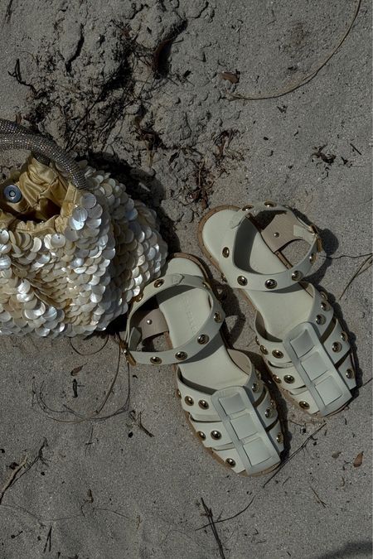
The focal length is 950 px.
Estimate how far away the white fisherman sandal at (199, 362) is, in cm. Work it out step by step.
Edge pixels: (151, 280), (256, 475)
Actual size ~ 23.6 cm
Size in the image = sqrt((256 - 151)**2 + (475 - 280)**2) = 221 px
Distance = focal length * actual size / size in the image = 950 * 23.6 / 221 = 101.4 cm
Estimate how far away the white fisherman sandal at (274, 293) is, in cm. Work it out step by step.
Edge pixels: (221, 206), (334, 414)
Actual size ~ 25.1 cm
Size in the image = sqrt((334 - 221)**2 + (414 - 206)**2) = 237 px
Distance = focal length * actual size / size in the image = 950 * 25.1 / 237 = 100.6 cm
